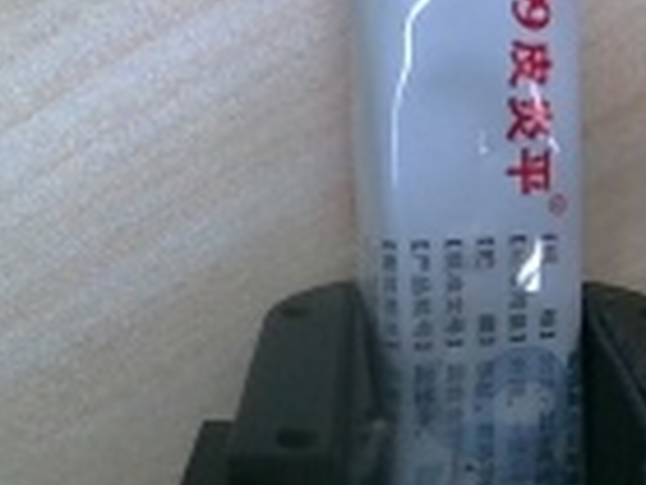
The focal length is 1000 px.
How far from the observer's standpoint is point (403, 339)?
0.085m

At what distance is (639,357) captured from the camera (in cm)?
8.0

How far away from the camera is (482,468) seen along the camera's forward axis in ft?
0.280

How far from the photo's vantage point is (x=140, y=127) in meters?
0.107

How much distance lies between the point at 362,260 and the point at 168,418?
34 mm

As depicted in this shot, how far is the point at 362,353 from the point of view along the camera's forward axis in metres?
0.085

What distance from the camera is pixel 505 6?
0.273ft

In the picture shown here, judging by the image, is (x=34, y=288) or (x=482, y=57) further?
(x=34, y=288)

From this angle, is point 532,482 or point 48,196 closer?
point 532,482

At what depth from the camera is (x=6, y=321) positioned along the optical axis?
0.356 feet

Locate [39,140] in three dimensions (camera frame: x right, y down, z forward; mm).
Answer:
(-30, -10, 107)

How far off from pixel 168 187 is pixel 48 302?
0.71 inches

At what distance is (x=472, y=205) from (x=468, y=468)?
0.023 meters

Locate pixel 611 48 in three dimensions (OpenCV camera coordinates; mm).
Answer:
(31, -21, 107)

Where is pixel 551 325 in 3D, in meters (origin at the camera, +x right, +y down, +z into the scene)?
(0.020, 0.007, 0.085)

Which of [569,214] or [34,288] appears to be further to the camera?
[34,288]

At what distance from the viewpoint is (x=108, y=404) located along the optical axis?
4.30 inches

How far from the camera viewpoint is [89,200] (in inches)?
4.24

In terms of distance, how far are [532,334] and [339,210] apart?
0.030 metres

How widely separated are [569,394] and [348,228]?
0.033m
